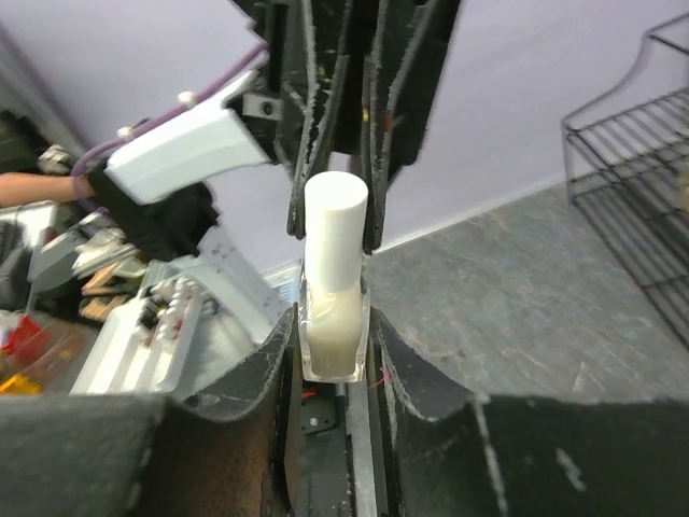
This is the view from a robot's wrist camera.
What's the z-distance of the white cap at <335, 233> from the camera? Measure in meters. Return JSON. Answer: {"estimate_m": 0.105}
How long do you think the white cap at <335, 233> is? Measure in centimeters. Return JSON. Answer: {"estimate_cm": 3.4}
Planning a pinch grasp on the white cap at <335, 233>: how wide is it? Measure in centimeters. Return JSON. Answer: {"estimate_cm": 1.5}
